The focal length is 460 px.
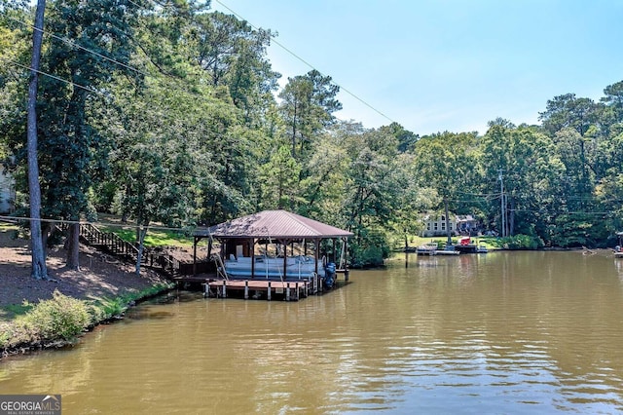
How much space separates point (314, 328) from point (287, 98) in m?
36.5

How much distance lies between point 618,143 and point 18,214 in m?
72.9

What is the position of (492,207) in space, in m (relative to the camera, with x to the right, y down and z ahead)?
(25.71, -0.07, 66.19)

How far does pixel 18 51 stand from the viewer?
1859 cm

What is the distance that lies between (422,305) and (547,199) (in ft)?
174

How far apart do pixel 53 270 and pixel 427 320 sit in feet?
50.5

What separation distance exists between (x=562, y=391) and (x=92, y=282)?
17.3 metres

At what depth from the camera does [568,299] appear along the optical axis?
2131cm

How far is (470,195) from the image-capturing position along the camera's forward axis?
212 ft

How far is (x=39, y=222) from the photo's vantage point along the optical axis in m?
17.3

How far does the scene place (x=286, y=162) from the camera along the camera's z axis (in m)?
34.6

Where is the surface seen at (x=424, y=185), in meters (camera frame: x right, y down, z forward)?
(14.42, -2.79, 59.12)

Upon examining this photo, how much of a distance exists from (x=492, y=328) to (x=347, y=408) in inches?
344

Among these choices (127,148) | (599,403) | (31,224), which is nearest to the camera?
(599,403)

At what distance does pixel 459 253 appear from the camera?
52.6 meters

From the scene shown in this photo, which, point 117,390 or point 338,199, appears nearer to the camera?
point 117,390

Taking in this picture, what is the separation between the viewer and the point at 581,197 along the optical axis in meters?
65.6

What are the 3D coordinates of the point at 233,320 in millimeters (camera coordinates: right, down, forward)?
(-2876, 4126, 17062)

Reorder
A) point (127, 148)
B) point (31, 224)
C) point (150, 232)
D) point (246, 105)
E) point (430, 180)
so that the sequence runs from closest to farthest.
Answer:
point (31, 224) → point (127, 148) → point (150, 232) → point (246, 105) → point (430, 180)

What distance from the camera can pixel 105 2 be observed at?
58.6 feet

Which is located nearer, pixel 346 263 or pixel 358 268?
pixel 346 263

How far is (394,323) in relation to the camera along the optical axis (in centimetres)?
1636

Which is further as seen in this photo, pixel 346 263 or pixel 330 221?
pixel 330 221
